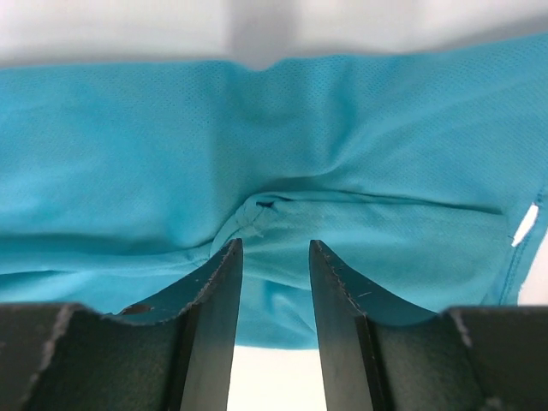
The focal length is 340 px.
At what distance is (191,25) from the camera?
0.158m

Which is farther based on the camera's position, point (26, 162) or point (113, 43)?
point (26, 162)

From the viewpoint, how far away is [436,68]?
0.528 feet

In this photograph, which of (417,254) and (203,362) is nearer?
(203,362)

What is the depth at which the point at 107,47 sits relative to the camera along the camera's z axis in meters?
0.163

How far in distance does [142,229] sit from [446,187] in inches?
6.98

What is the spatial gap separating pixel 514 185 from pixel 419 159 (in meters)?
0.056

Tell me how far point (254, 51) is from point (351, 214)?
0.319 feet

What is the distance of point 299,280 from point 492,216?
0.374 feet

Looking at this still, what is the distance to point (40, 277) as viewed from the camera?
0.219m

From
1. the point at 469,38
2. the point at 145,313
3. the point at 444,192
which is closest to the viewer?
the point at 145,313

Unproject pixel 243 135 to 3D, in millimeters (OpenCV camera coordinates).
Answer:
(-18, -38, 178)

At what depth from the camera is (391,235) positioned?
0.191 meters

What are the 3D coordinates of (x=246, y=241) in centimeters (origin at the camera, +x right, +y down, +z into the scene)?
(-1.8, 2.0, 19.5)

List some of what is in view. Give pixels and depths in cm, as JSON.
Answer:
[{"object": "white neck label", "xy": [523, 224], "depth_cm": 19.0}, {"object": "teal cloth", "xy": [172, 136], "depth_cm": 18.1}]

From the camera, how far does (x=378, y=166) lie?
18.2cm

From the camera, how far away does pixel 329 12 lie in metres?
0.153

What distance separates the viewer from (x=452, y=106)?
167mm
